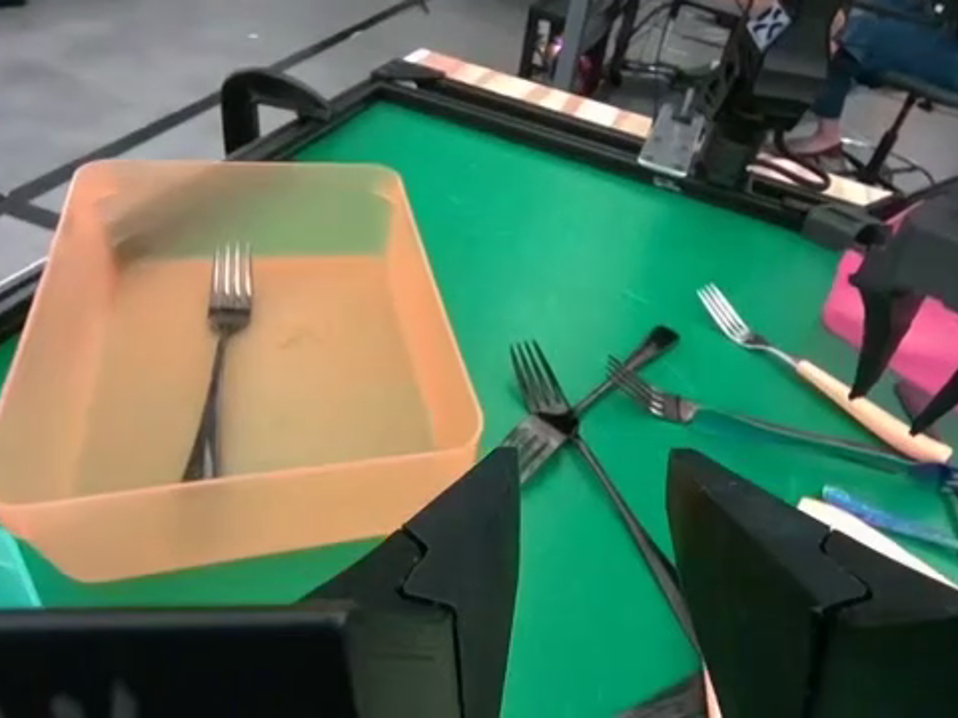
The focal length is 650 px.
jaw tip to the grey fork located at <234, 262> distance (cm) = 38.6
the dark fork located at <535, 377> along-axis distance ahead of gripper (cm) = 28.0
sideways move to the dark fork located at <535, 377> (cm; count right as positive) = -1.1
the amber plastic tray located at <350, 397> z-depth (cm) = 36.8
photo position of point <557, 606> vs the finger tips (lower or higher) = lower
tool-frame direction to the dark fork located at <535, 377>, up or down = down
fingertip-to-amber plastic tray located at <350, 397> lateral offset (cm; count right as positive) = -11.6
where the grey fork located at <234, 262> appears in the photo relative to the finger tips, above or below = above
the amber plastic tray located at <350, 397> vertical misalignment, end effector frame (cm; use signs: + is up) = -8.8
